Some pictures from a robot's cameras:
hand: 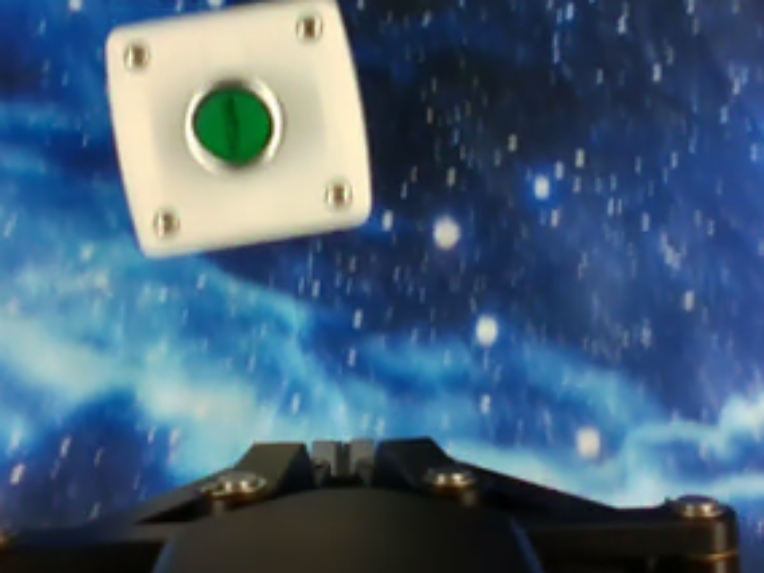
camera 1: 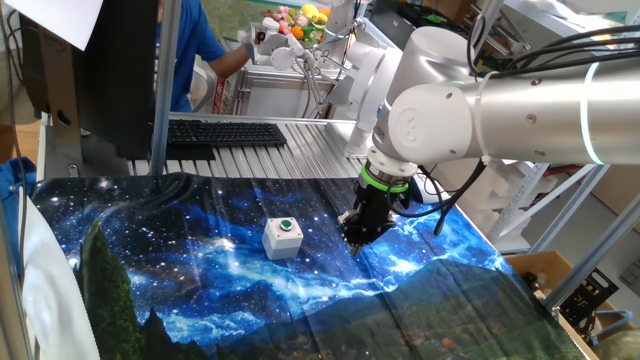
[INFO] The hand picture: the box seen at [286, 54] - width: 0.077 metres.
